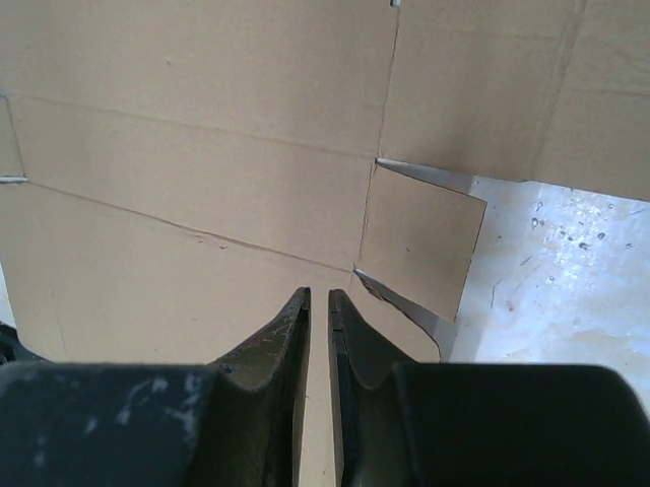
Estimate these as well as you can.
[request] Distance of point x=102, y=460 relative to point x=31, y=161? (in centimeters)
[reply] Approx. 32.8 cm
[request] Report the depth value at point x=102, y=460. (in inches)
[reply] Approx. 1.2 in
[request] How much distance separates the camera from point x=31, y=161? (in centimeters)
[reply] Approx. 28.2 cm
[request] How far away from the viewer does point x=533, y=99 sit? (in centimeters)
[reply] Approx. 15.2 cm
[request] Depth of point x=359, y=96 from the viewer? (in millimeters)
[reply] Approx. 177 mm
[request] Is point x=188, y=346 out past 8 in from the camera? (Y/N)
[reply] Y
